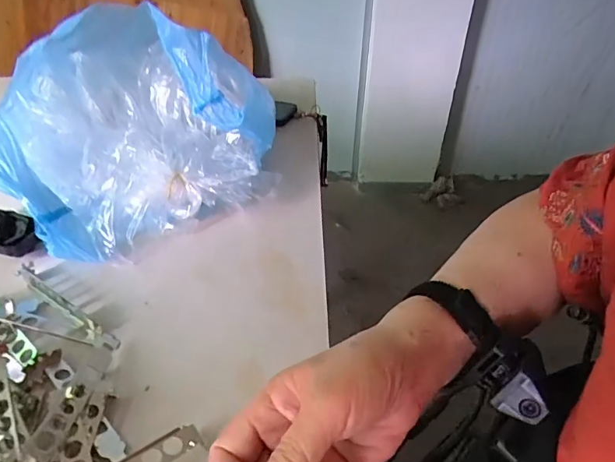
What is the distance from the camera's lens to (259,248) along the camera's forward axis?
507 mm

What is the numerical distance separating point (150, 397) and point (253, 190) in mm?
264

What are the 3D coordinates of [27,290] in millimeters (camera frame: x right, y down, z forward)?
(-282, 60, 453)

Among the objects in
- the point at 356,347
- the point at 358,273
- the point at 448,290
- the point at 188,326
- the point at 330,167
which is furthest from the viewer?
the point at 330,167

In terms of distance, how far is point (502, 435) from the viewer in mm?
337

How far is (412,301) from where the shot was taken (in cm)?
31.2

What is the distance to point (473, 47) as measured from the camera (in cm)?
147.4

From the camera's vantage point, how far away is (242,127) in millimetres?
520

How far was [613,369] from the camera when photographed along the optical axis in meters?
0.230

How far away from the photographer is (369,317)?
55.59 inches

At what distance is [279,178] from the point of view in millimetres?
587

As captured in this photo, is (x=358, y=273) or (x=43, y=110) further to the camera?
(x=358, y=273)

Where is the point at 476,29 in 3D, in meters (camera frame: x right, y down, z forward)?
(0.528, -0.629, 1.415)

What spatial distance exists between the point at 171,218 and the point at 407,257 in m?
1.211

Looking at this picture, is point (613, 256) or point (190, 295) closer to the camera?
point (613, 256)

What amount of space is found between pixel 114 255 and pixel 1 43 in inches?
49.64

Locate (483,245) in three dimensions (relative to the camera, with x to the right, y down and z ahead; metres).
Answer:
(0.140, 0.011, 0.361)

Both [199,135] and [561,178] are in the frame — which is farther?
[199,135]

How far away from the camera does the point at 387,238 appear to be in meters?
1.628

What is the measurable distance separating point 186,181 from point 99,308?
170mm

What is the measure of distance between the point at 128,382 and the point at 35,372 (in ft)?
0.253

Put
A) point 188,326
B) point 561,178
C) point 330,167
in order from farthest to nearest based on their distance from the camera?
point 330,167, point 188,326, point 561,178

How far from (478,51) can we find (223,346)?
53.09 inches
